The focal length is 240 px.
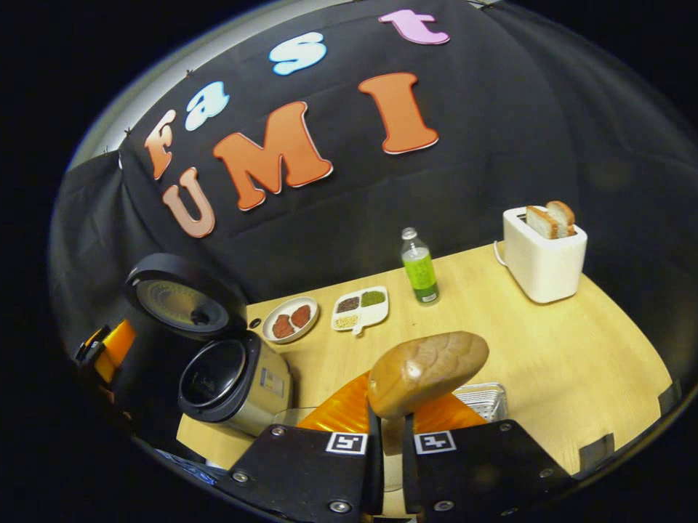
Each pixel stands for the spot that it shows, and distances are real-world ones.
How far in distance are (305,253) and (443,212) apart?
487 millimetres

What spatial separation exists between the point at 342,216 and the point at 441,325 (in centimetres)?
46.5

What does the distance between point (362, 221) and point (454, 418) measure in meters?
0.680

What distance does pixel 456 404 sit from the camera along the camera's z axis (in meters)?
0.083

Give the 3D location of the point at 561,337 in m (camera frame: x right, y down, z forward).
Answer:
(0.375, 0.159, 0.265)

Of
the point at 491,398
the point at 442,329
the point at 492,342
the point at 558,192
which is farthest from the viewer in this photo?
the point at 558,192

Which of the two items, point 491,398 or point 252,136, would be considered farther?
point 252,136

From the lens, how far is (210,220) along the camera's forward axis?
755mm

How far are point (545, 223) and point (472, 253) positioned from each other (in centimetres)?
34.5

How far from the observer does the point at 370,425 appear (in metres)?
0.076

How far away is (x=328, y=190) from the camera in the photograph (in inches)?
26.60

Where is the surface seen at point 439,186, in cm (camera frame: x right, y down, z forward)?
(25.9, -25.5, 61.6)

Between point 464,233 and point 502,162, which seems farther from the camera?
point 464,233

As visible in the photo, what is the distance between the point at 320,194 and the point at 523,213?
0.568 metres

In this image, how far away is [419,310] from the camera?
531mm

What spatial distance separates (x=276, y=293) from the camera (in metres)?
0.934

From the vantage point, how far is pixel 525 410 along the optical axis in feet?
0.648

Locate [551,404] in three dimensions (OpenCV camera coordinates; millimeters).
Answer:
(284, 245, 176)

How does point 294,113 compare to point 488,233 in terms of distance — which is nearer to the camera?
point 294,113

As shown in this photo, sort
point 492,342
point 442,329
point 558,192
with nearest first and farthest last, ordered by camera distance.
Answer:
point 492,342
point 442,329
point 558,192

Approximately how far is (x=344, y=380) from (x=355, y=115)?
2.466ft

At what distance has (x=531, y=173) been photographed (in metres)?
0.518

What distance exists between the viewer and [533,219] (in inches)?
14.33
